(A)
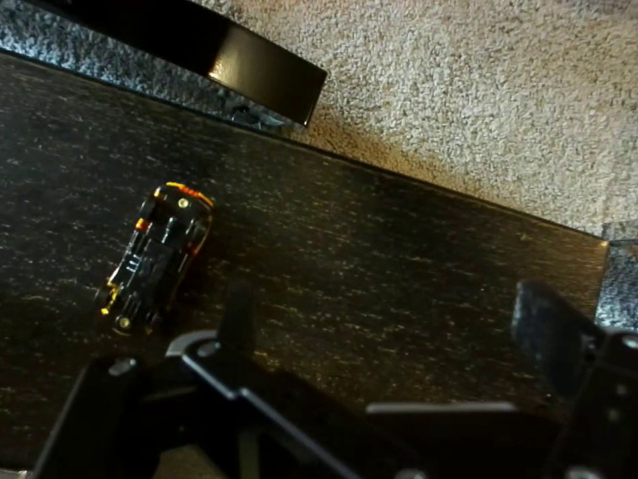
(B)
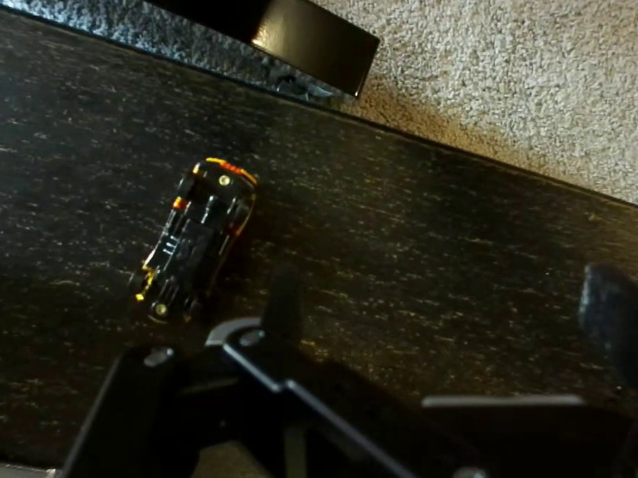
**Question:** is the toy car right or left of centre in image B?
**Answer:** Left.

